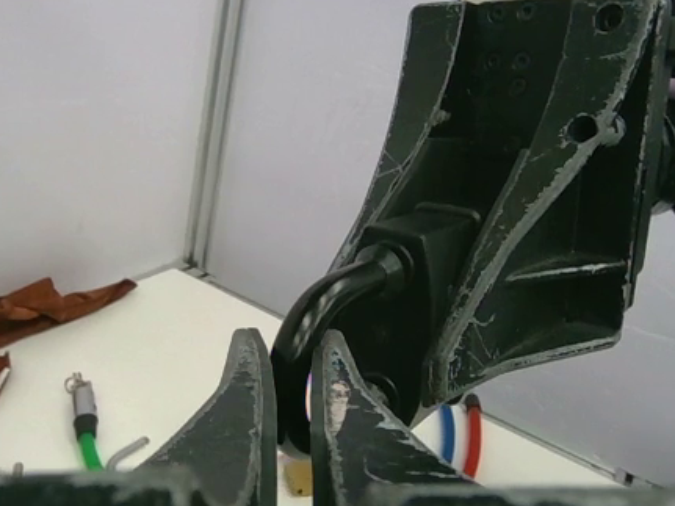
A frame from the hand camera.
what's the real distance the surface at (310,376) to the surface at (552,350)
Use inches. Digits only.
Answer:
3.9
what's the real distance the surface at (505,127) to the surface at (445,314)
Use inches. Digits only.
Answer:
3.3
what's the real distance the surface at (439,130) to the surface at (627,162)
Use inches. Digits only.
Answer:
2.2
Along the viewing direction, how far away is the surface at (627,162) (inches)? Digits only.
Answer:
7.5
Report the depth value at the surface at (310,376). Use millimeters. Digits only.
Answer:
112
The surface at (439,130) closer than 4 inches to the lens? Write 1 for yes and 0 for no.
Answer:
0
